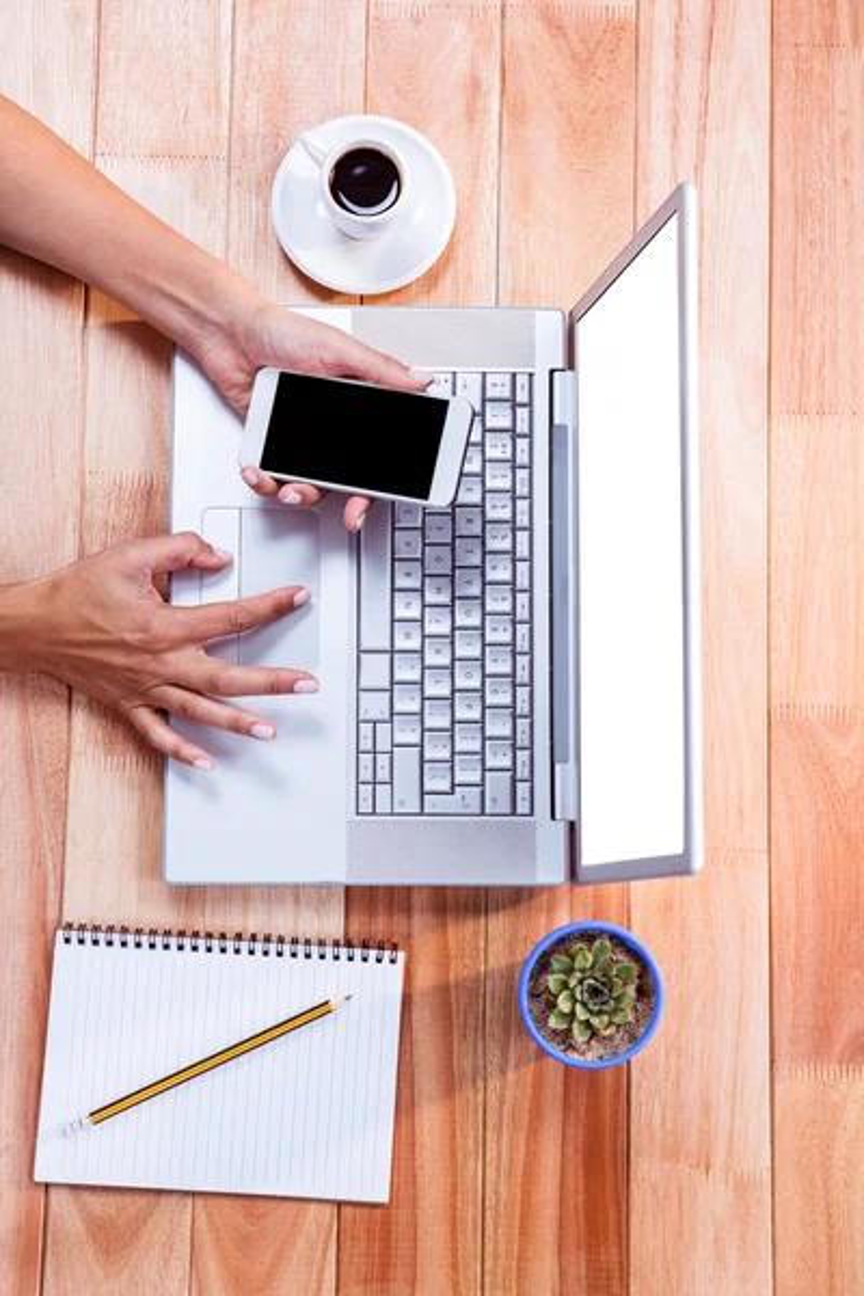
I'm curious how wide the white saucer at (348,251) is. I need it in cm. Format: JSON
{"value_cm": 11.3}
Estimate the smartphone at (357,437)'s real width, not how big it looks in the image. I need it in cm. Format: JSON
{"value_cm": 6.4}
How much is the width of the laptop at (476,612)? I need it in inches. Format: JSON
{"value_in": 13.8}
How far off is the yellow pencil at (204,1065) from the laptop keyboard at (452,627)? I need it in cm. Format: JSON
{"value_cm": 31.1}
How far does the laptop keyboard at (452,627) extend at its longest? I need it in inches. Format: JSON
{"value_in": 10.3}
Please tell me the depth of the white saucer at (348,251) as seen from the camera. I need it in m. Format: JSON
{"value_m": 1.110}
